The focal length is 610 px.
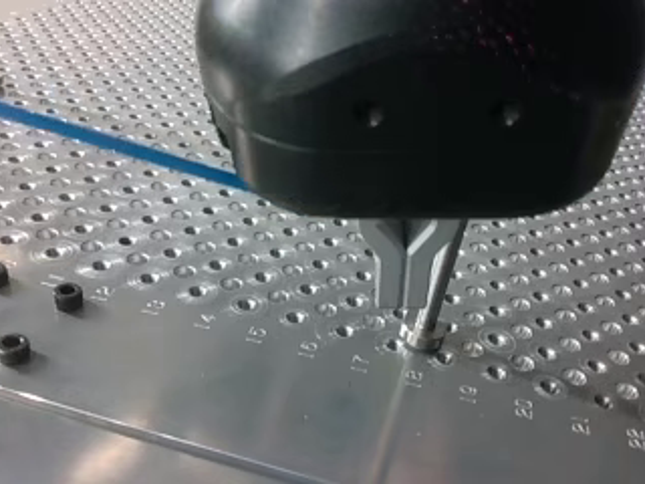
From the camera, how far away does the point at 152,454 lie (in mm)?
180

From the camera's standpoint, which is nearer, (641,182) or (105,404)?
(105,404)

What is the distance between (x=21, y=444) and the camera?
0.177 metres

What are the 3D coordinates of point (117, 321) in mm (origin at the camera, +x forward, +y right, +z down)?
(225, -74, 29)

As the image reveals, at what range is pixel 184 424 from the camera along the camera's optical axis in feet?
0.625

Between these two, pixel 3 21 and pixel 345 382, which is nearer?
pixel 345 382

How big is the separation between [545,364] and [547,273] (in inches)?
2.72

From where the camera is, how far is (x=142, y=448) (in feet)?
0.596

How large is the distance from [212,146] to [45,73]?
0.451 feet

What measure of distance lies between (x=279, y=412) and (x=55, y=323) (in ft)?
0.282

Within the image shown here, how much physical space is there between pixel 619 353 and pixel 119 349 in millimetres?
197

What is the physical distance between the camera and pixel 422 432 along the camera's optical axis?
0.200 meters

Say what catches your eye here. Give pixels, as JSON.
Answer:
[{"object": "thin metal post", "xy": [434, 307]}]

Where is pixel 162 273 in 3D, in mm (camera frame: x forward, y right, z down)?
(253, -65, 13)

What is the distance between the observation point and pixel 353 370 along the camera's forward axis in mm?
220

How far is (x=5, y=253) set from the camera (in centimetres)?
25.0

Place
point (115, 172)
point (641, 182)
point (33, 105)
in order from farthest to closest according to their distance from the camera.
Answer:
point (641, 182), point (33, 105), point (115, 172)

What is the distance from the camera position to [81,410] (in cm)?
19.0
